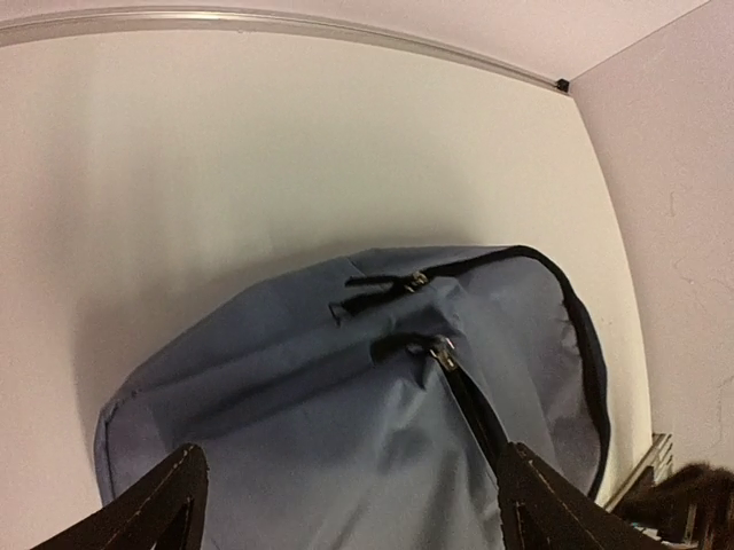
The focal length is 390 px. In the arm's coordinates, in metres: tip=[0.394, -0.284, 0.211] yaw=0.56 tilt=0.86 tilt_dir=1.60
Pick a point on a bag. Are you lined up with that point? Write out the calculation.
Bag: pixel (344, 413)
Spot straight below the gripper: (263, 424)
Gap right in the picture ≈ 0.039 m
Gap up in the picture ≈ 0.005 m
Picture right, in the arm's axes = (cos(yaw), sin(yaw)) = (cos(0.56), sin(0.56)) = (0.847, 0.531)
Picture up, in the arm's axes = (-sin(yaw), cos(yaw)) = (-0.531, 0.847)
Move = gap right × picture right + gap up × picture up = 0.039 × (0.847, 0.531) + 0.005 × (-0.531, 0.847) = (0.030, 0.025) m
New position = tip + move = (0.394, -0.284) + (0.030, 0.025) = (0.424, -0.259) m
Length of the move = √(0.030² + 0.025²) = 0.039 m
Lined up (within 0.02 m)? 0.039 ≥ 0.02, so no
